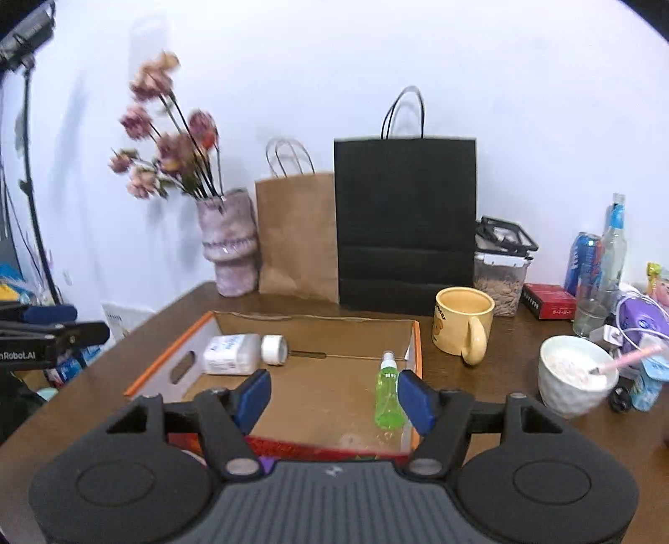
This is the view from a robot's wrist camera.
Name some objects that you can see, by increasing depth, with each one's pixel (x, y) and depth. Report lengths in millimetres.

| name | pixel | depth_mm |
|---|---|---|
| white bowl | [568, 400] | 275 |
| clear glass bottle | [389, 414] | 333 |
| cardboard box | [323, 396] | 397 |
| yellow mug | [463, 316] | 418 |
| white plastic bottle | [240, 354] | 424 |
| blue can | [585, 256] | 474 |
| red box | [545, 301] | 497 |
| black paper bag | [406, 208] | 508 |
| clear plastic container | [501, 277] | 510 |
| pink ceramic vase | [227, 223] | 631 |
| brown paper bag | [297, 228] | 637 |

